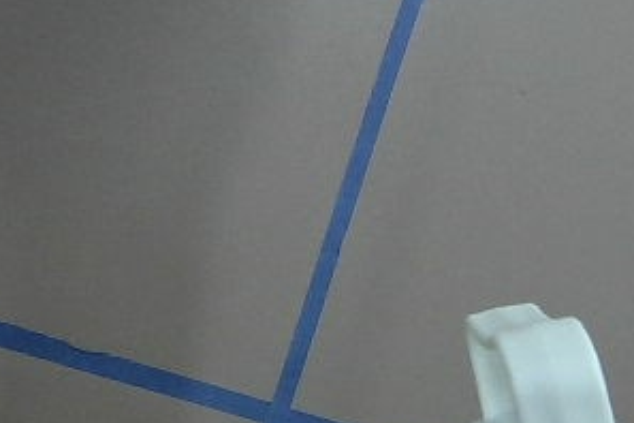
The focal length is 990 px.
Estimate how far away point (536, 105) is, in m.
0.50
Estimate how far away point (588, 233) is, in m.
0.51
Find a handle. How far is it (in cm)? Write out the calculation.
Location: (536, 368)
Endpoints: (480, 402), (603, 375)
Apparent span = sqrt((603 - 480)^2 + (402 - 375)^2) = 126 px
Actual span: about 2.6 cm
Depth = focal length * actual span / apparent span = 990 * 2.6 / 126 = 20.4 cm
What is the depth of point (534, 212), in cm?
50.1
